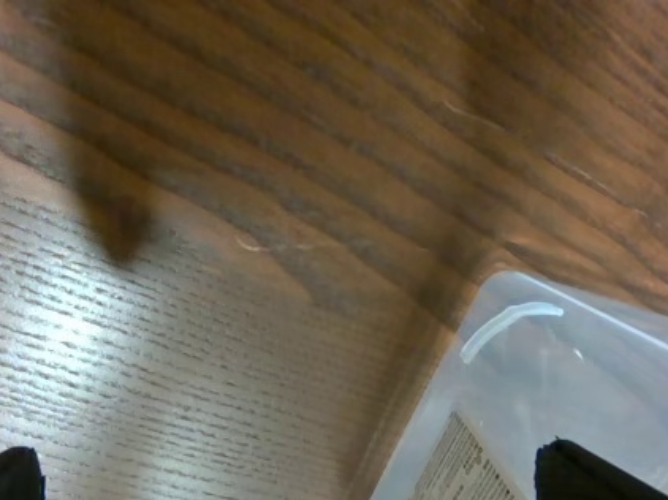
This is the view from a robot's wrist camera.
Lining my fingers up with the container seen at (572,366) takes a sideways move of 100 mm right.
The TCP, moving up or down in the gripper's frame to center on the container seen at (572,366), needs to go 39 mm down.
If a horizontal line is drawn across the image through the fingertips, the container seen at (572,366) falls above it.
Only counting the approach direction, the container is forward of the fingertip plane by 88 mm.
